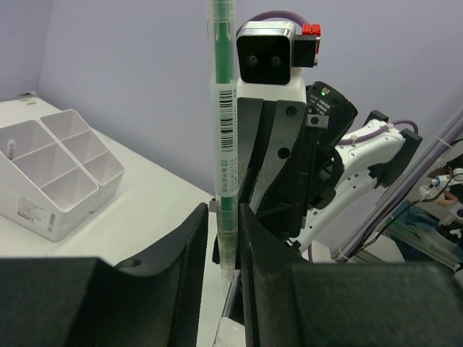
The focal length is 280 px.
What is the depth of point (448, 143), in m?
0.652
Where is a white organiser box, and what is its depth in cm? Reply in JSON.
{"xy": [61, 173], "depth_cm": 50.5}
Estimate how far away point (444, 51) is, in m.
0.612
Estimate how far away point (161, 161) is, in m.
0.849
